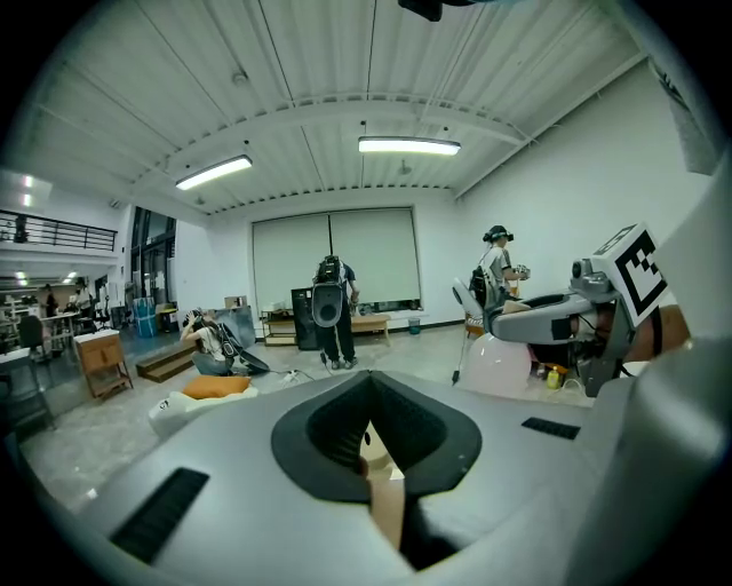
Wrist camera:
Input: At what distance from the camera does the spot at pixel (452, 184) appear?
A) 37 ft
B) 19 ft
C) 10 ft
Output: C)
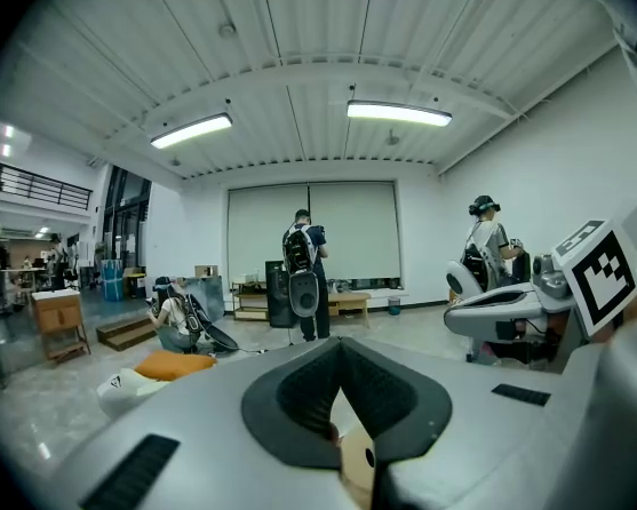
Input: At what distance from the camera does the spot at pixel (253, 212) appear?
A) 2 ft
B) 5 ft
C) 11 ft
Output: C)
